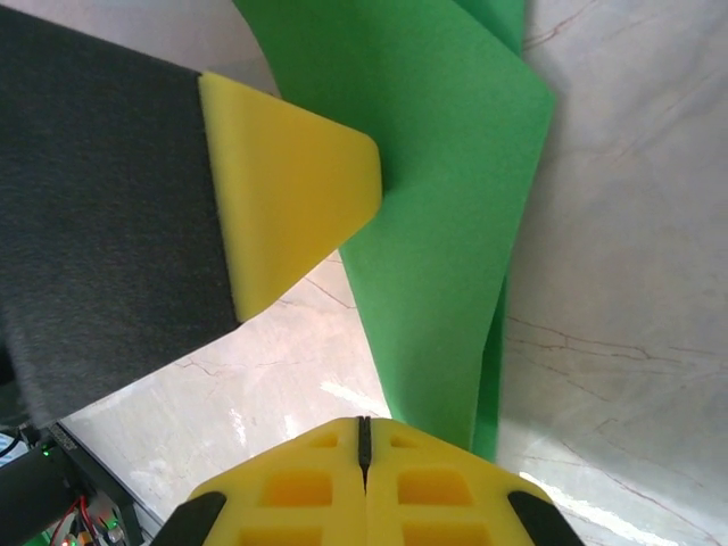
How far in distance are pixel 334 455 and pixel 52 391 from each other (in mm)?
42

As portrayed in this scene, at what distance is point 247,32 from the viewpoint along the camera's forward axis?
10.6 cm

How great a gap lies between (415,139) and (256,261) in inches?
1.60

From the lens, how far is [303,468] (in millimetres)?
71

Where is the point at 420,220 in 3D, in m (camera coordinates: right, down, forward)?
(0.012, -0.011, 0.090)

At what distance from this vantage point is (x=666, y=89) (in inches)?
2.48

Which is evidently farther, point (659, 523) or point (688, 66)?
point (659, 523)

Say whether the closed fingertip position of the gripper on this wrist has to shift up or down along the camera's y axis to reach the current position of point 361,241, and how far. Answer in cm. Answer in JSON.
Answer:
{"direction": "up", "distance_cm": 4.3}

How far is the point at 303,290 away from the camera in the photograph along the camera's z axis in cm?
12.6

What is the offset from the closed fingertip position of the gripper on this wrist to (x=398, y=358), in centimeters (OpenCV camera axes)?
(0.8, -1.5, 1.4)

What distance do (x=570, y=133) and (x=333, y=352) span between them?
0.08m

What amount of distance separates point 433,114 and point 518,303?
0.04 meters

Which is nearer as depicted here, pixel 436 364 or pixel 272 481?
pixel 272 481

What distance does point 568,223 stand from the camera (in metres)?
0.08

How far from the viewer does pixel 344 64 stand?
0.296ft

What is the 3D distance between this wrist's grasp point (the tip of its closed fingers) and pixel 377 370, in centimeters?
2.5

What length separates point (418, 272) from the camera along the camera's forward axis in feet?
0.31

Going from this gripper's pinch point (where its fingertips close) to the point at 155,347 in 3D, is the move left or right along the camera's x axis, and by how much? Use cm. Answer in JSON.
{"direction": "left", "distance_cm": 2.8}

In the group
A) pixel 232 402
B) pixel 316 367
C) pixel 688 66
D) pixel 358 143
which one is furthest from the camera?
pixel 232 402

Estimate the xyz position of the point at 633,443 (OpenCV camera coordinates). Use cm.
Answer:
(5.1, 3.2, 8.3)

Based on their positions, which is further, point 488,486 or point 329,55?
point 329,55

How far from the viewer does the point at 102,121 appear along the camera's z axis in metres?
0.05

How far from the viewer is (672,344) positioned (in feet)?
0.24

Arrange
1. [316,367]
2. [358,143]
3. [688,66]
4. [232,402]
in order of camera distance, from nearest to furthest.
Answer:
[688,66] → [358,143] → [316,367] → [232,402]

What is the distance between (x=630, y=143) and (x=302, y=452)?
2.83 inches

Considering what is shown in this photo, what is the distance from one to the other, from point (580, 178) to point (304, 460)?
6.5 centimetres

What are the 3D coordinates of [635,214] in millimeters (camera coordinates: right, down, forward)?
(44, -10, 70)
